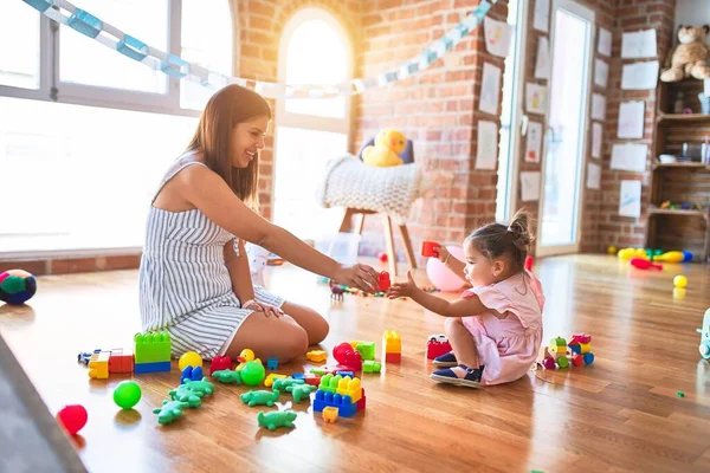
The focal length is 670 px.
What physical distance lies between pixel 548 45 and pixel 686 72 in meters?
1.40

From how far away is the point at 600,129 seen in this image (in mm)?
5738

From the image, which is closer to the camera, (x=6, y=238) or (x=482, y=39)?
(x=6, y=238)

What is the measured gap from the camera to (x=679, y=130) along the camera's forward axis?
18.7 feet

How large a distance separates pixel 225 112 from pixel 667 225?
16.4 feet

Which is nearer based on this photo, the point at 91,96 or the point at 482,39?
the point at 91,96

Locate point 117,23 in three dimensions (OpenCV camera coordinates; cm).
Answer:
(-119, -107, 334)

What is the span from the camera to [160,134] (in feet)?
11.8

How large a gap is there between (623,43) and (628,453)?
5163 millimetres

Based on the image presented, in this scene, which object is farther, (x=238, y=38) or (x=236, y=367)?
(x=238, y=38)

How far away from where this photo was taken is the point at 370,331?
230cm

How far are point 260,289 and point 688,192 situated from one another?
464 cm

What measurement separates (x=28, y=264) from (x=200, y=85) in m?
1.18

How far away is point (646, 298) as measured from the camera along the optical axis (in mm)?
3295

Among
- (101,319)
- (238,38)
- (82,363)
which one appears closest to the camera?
(82,363)

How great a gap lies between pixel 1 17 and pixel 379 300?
2.10m

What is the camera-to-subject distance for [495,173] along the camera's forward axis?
418cm

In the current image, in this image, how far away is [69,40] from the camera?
3.15 metres

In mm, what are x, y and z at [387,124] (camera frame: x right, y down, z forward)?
(214, -734, 4379)

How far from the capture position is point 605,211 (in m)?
5.83

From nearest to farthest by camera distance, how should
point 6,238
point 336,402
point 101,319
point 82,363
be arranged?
point 336,402 → point 82,363 → point 101,319 → point 6,238

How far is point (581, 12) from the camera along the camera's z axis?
17.3 feet

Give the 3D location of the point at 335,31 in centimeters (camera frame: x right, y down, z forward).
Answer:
(-13, -133, 433)
